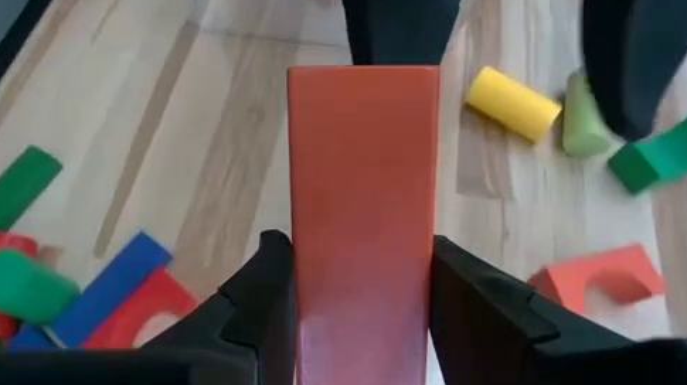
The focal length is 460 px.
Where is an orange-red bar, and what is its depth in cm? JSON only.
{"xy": [363, 108], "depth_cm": 9.0}
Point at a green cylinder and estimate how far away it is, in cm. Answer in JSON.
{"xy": [17, 286], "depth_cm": 23.2}
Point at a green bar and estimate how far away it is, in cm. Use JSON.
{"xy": [2, 205], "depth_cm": 30.1}
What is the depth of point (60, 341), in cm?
26.2
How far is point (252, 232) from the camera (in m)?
0.305
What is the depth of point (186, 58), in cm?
37.5
